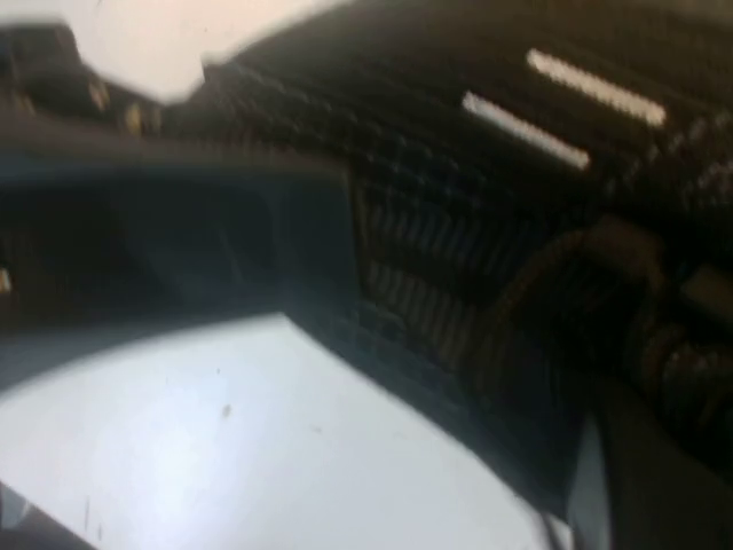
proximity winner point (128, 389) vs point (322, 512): point (322, 512)
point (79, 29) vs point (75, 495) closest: point (75, 495)
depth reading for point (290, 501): 439 mm
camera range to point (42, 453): 573 mm
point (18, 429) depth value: 596 mm
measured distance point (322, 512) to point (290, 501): 25 mm
